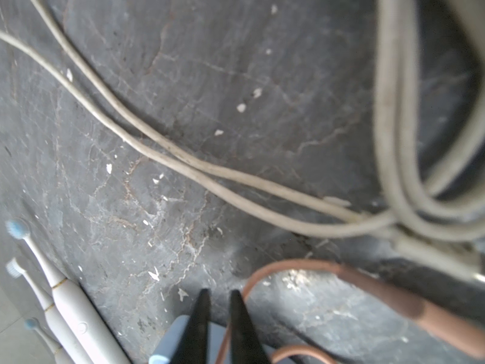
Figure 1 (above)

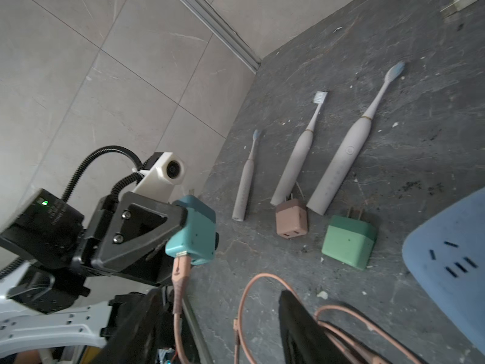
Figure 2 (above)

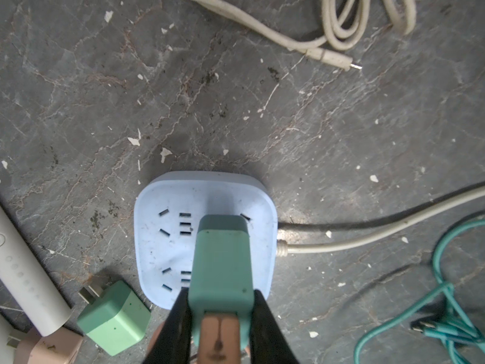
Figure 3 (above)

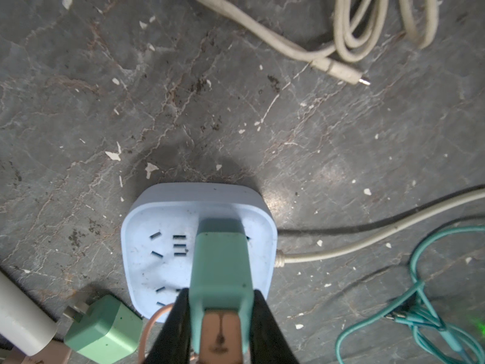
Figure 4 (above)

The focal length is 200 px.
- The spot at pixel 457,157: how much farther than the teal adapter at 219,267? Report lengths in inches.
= 2.7
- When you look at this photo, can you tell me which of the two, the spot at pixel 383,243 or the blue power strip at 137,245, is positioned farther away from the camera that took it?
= spot at pixel 383,243
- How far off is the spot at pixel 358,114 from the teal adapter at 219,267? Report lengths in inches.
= 4.8
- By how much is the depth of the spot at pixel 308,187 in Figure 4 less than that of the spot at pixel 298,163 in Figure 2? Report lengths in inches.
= 7.8
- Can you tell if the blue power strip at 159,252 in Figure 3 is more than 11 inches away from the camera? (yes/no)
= no
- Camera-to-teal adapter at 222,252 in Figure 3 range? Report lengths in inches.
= 3.8
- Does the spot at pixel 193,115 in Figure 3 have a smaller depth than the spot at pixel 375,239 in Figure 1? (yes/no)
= no
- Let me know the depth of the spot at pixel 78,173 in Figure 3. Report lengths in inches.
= 5.9
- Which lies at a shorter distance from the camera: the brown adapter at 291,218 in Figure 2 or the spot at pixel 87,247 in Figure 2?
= spot at pixel 87,247 in Figure 2
